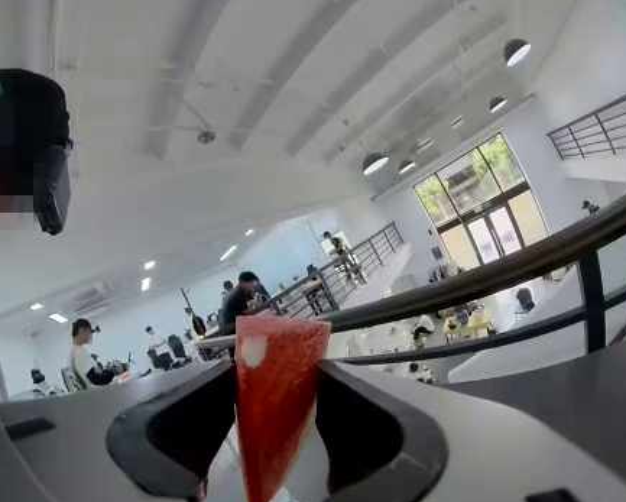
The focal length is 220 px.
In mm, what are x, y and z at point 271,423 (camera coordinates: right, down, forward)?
(-16, 74, 77)

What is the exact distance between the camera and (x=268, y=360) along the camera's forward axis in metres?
0.079

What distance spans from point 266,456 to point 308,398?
0.114 ft

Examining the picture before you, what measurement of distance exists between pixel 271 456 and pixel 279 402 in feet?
0.098

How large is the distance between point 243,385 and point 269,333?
26mm

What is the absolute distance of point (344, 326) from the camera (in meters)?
0.838

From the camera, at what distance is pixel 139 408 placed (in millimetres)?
42

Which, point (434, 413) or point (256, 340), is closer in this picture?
point (434, 413)

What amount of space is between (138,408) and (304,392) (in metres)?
0.064

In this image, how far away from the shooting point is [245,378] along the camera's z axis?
7.8cm

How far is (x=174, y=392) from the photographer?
54 mm

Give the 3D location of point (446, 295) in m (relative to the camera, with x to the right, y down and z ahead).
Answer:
(0.382, 0.123, 0.585)

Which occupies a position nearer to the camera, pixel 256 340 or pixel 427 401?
pixel 427 401

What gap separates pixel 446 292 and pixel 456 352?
0.732ft

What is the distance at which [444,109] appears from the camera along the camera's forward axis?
16.254ft

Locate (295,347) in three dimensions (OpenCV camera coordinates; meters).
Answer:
(-0.006, 0.039, 0.083)

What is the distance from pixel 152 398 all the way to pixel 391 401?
7.4 cm

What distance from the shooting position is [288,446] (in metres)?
0.079

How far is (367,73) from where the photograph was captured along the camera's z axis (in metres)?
3.300

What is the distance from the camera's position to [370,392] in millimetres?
64
